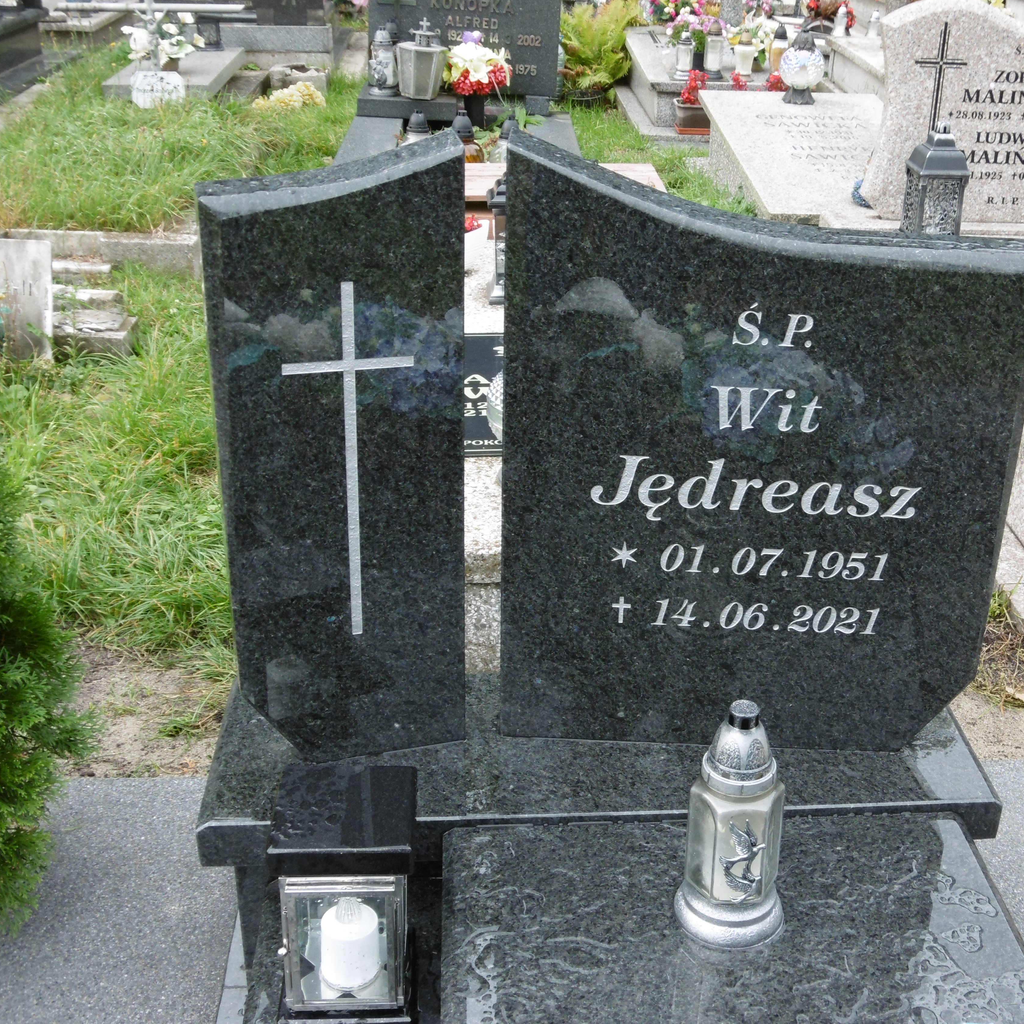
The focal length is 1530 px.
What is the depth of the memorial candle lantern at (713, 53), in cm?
675.5
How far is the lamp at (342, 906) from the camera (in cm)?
168.8
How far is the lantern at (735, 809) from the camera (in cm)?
170.8
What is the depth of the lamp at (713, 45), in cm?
675.5
